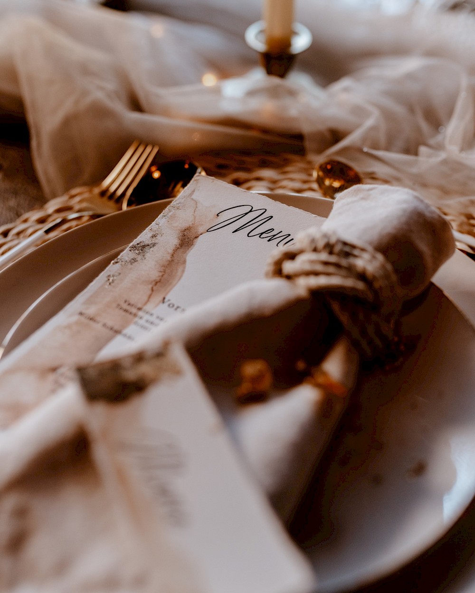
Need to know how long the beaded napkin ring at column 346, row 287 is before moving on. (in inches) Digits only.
2.7
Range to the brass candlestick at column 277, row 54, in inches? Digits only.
24.5
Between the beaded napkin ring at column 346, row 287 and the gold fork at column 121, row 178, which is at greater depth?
gold fork
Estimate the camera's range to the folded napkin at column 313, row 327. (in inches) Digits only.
14.7
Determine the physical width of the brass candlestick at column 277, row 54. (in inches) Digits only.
2.0
